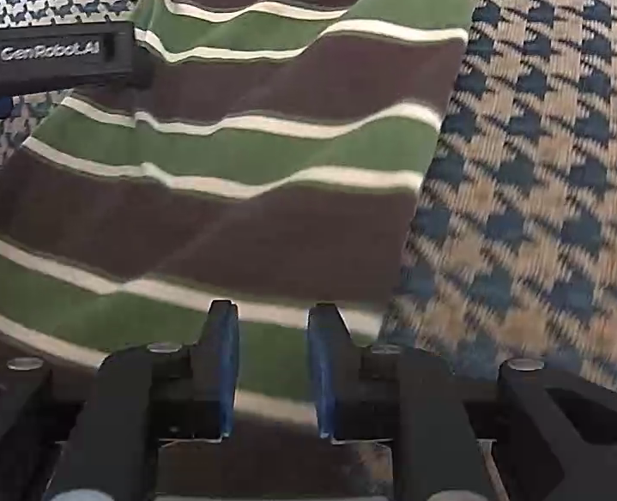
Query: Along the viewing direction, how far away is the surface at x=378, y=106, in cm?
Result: Roughly 22.5 centimeters.
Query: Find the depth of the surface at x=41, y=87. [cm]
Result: Roughly 19.7 centimeters.
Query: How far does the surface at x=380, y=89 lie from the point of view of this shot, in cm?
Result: Roughly 23.1 centimeters.
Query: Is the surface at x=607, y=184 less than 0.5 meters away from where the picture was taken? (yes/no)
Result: Yes.
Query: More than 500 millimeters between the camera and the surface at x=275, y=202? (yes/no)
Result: No.
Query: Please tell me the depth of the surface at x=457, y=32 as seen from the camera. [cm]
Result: Roughly 23.9 centimeters.
